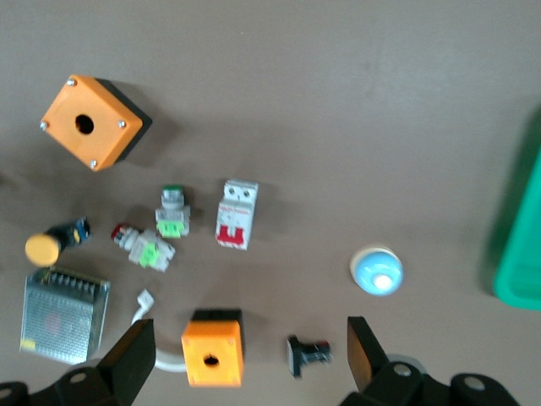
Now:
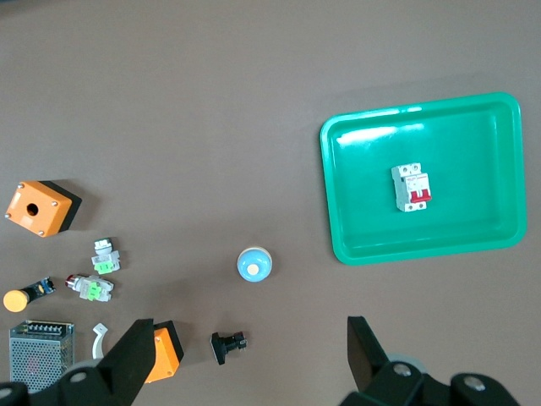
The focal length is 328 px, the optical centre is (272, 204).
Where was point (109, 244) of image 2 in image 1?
[181, 197]
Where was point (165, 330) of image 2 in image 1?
[236, 322]
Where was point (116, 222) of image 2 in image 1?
[197, 166]
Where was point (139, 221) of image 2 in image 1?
[232, 173]
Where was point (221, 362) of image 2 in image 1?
[296, 374]
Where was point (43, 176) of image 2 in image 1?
[100, 71]
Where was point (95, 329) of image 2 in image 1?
[139, 298]
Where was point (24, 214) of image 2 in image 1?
[70, 128]
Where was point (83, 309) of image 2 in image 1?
[126, 268]
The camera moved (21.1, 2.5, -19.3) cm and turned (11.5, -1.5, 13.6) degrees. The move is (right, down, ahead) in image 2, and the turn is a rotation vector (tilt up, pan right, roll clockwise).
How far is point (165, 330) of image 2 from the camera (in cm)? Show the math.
Same point in image 1: (236, 322)
Lens distortion: small
With the camera's turn undone = (236, 322) rotated by (-11.5, 1.5, -13.6) degrees = (281, 407)
Disparity in x = 281 - 165 = 116 px
Pixels from centre = 281 - 272 = 9 px
Depth = (focal length * move right - pixels from centre * move ahead) / disparity = (328 * 21.1 - 9 * (-19.3)) / 116 = (6920.8 - (-173.7)) / 116 = 7094.5 / 116 = 61.2 cm
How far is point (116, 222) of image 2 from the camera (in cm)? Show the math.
Same point in image 1: (197, 166)
Lens distortion: small
With the camera's turn undone = (197, 166) rotated by (-11.5, 1.5, -13.6) degrees = (207, 249)
Disparity in x = 207 - 116 = 91 px
Pixels from centre = 207 - 272 = -65 px
Depth = (focal length * move right - pixels from centre * move ahead) / disparity = (328 * 21.1 - (-65) * (-19.3)) / 91 = (6920.8 - 1254.5) / 91 = 5666.3 / 91 = 62.3 cm
